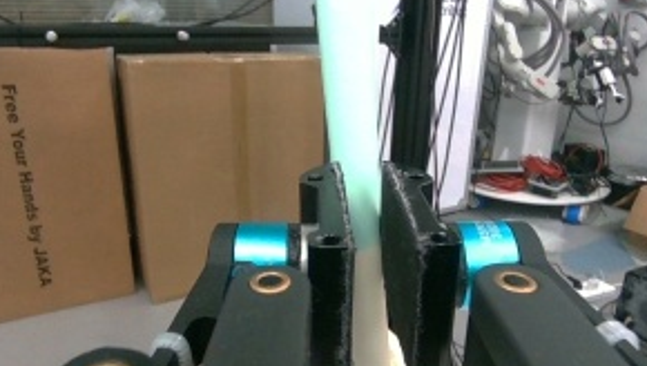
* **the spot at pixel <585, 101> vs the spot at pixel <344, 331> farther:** the spot at pixel <585, 101>
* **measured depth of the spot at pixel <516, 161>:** 2.89 m
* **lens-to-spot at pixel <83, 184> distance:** 1.70 m
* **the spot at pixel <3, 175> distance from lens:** 1.57 m
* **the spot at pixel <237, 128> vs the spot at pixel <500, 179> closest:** the spot at pixel <237, 128>
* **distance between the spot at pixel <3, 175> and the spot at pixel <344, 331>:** 1.83 m
